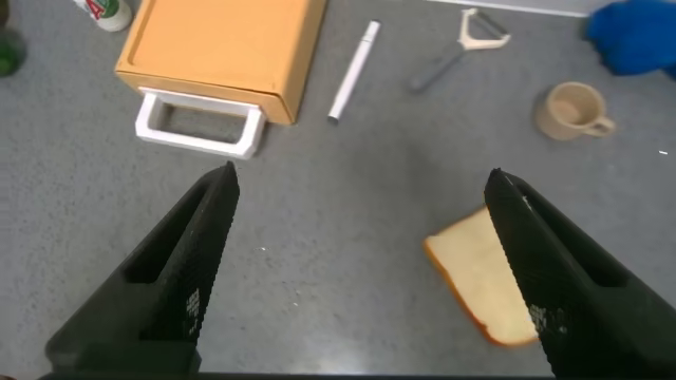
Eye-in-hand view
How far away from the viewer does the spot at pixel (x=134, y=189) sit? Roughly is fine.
0.42 m.
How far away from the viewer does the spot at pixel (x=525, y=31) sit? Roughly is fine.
0.43 m.
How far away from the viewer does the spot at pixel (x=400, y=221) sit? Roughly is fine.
0.38 m.
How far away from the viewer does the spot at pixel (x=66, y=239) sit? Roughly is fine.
0.42 m.
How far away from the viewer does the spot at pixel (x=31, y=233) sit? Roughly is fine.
0.42 m.
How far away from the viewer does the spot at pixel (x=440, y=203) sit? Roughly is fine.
0.38 m.
